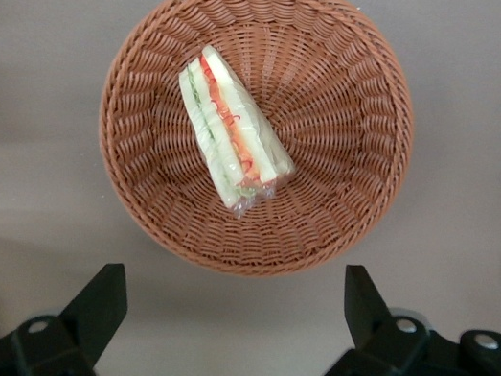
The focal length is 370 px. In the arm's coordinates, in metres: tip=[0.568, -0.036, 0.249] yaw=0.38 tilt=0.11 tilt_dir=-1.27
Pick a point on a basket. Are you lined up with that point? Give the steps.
Basket: at (319, 69)
Going straight down, the gripper lands at: (250, 177)
Error right in the image ~ 0.065 m
Error up in the image ~ 0.071 m
Image right, in the arm's axes = (cos(yaw), sin(yaw)) = (cos(0.38), sin(0.38)) = (0.929, 0.371)
Image up, in the arm's axes = (-sin(yaw), cos(yaw)) = (-0.371, 0.929)
Move = error right * image right + error up * image up = 0.065 * (0.929, 0.371) + 0.071 * (-0.371, 0.929) = (0.034, 0.090) m
New position = tip + move = (0.568, -0.036) + (0.034, 0.090) = (0.602, 0.054) m
Distance to move = sqrt(0.034**2 + 0.090**2) = 0.096 m
Lined up (within 0.02 m)? 0.096 >= 0.02, so no
